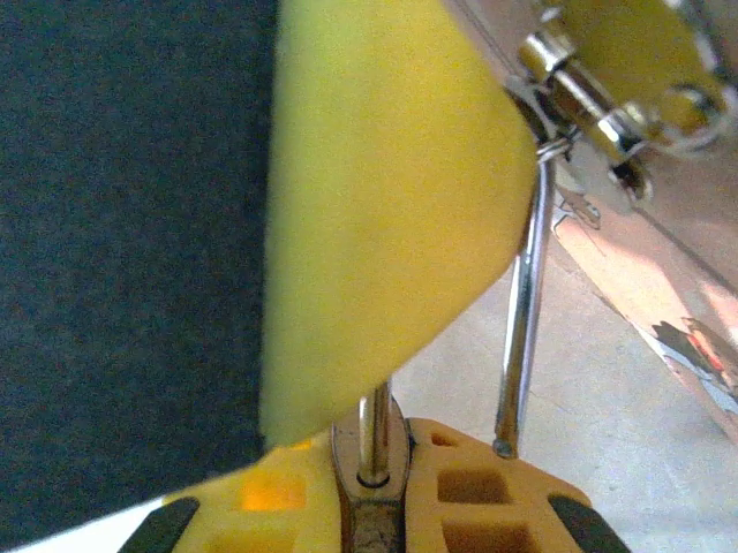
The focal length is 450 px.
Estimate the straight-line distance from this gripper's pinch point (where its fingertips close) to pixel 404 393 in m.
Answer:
0.023

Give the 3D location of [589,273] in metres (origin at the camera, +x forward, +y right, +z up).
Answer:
(0.103, 0.052, 0.001)

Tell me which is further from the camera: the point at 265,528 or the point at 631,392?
the point at 631,392

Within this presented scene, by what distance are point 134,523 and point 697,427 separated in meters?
0.144

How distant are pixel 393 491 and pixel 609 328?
0.216ft

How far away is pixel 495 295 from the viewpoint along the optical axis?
110mm

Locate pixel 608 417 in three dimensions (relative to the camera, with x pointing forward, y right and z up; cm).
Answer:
(10.3, 5.6, -3.2)

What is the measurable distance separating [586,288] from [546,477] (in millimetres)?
53

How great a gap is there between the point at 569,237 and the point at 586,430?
44 millimetres

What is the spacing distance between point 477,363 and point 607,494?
0.040 meters

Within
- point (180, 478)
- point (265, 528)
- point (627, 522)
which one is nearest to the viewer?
point (180, 478)

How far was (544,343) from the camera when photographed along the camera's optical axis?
10.7 cm

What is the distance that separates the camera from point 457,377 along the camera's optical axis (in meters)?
0.111

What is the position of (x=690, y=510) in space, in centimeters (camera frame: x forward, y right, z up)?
(9.8, 7.1, -5.1)

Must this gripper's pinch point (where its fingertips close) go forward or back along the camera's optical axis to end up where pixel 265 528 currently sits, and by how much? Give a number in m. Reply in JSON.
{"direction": "back", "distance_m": 0.034}

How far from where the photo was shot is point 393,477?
7.1 cm

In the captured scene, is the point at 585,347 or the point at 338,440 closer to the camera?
the point at 338,440

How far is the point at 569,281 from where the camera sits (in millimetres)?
106

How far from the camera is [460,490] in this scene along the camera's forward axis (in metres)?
0.072

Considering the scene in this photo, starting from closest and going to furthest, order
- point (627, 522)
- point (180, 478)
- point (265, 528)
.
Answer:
point (180, 478) → point (265, 528) → point (627, 522)

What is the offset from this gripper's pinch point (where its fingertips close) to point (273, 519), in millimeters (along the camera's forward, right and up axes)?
(-33, -13, 3)

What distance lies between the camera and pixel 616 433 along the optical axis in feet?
0.335

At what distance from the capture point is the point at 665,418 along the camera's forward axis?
0.100 meters

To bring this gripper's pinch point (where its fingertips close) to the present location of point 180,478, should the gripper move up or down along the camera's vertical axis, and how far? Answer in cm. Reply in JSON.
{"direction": "up", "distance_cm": 1.9}

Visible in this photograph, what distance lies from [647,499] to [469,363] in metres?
0.048

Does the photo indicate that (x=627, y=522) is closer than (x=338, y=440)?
No

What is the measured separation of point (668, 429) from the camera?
0.327 ft
